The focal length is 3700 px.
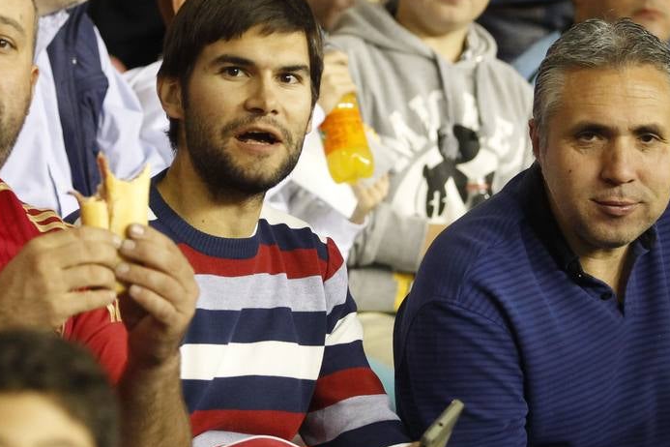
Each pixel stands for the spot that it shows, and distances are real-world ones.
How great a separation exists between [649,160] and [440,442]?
1.30 meters

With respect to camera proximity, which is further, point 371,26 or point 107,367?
point 371,26

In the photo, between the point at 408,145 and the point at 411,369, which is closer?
the point at 411,369

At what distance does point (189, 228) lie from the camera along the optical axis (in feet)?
19.9

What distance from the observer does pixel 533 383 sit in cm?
612

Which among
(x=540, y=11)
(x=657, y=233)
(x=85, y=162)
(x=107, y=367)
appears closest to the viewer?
(x=107, y=367)

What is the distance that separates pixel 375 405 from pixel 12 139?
83cm

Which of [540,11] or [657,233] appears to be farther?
[540,11]

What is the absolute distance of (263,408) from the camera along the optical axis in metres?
5.90

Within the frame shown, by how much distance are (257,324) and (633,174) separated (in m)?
0.73

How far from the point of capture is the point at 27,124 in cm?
775

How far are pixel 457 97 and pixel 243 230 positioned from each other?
10.0 ft

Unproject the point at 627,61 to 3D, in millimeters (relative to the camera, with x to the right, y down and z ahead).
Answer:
(504, -279, 6376)

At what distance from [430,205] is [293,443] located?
2.91 metres

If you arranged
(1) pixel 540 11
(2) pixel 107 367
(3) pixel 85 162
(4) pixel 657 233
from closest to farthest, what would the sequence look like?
(2) pixel 107 367, (4) pixel 657 233, (3) pixel 85 162, (1) pixel 540 11

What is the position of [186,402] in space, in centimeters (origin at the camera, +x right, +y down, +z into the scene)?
(-23, 28, 579)

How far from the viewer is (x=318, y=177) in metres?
8.17

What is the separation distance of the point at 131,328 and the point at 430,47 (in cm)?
428

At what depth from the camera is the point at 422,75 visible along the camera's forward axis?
918cm

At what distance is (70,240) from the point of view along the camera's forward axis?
4.85 meters

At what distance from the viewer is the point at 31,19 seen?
589cm

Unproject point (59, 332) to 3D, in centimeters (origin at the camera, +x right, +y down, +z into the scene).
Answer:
(-40, 16, 541)

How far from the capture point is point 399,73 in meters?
9.19
